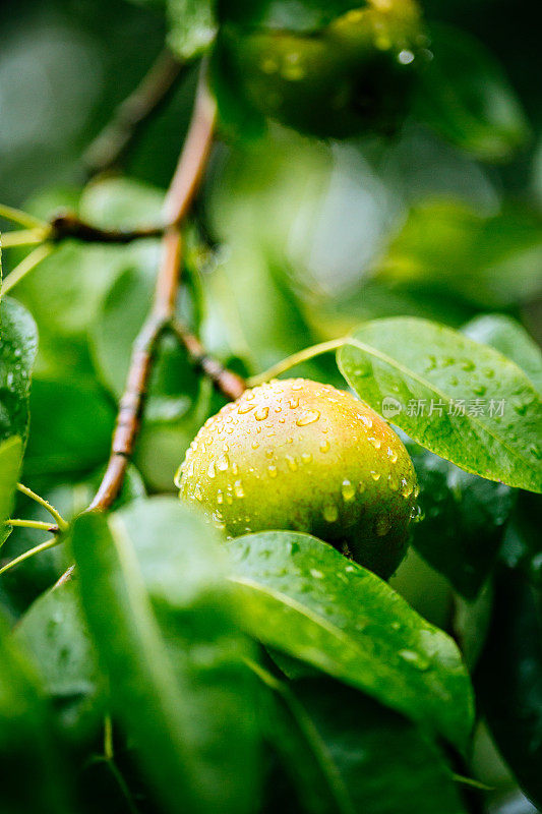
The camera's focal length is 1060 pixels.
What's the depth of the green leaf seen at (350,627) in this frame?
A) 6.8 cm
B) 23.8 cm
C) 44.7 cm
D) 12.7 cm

B

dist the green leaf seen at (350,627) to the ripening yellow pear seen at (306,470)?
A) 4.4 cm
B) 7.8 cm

A

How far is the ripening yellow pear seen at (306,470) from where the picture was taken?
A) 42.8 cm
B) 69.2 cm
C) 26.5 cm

C

